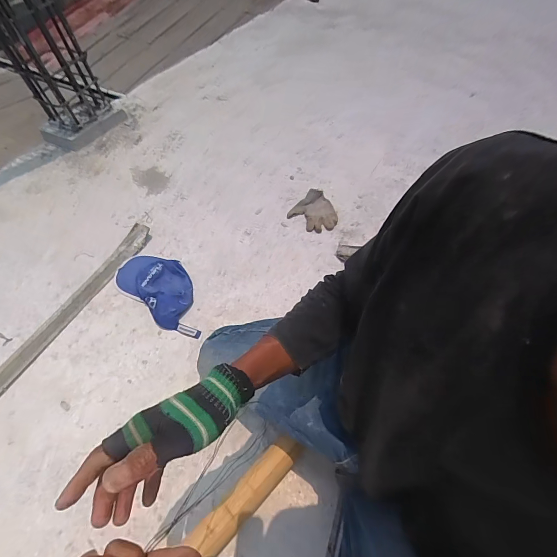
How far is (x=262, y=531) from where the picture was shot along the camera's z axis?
63.3 centimetres

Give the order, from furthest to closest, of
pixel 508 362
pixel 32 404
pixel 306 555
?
pixel 32 404
pixel 306 555
pixel 508 362

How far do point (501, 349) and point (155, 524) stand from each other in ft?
2.40

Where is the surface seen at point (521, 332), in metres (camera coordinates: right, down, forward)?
(0.147, 0.033, 0.200)

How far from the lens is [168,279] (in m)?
0.93

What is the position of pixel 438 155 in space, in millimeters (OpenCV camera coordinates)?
(624, -481, 1289)

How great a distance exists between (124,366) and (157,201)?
1.904 ft

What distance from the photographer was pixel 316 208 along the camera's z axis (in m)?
1.08

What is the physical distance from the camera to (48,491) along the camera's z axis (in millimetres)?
670

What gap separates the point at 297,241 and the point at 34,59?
3.576 feet

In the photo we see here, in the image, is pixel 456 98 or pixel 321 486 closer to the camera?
pixel 321 486

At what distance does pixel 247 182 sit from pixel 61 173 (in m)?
0.71

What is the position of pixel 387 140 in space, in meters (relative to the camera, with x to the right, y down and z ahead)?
(0.446, -0.563, 1.349)

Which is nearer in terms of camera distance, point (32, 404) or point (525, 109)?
point (32, 404)

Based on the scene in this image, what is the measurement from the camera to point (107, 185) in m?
1.20

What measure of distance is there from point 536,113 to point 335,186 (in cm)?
110.1

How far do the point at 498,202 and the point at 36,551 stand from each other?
916 mm

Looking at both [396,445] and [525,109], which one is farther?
[525,109]

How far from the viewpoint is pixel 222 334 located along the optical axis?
737 millimetres

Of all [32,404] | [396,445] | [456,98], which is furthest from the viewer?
[456,98]

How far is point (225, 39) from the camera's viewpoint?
2.09m

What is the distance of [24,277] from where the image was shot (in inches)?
38.63

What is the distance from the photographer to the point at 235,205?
1126 millimetres
